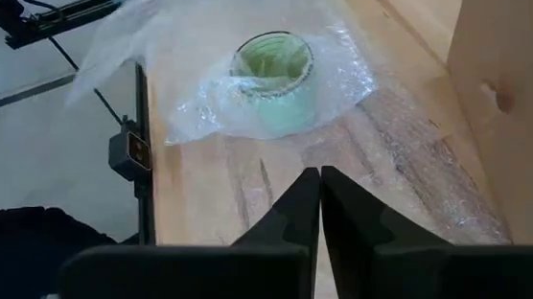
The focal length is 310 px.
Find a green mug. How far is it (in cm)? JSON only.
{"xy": [274, 58], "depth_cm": 35.3}
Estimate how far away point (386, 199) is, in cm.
32.8
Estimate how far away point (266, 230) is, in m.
0.06
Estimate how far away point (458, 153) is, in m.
0.34
